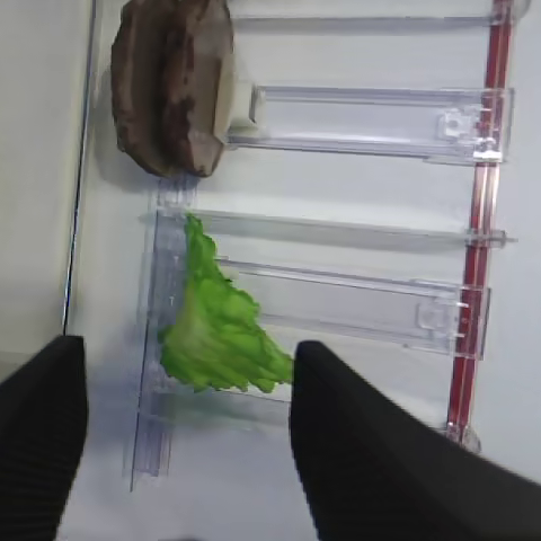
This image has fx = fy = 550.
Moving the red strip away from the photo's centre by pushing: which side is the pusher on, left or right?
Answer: Left.
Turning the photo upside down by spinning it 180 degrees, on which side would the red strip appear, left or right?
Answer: Left.
